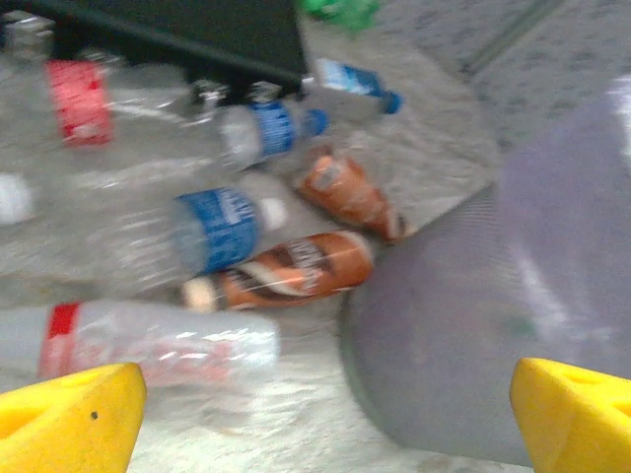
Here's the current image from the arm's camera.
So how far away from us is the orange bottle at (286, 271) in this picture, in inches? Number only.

12.6

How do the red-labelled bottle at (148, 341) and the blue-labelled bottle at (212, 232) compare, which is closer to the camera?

red-labelled bottle

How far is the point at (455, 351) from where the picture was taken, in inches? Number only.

10.6

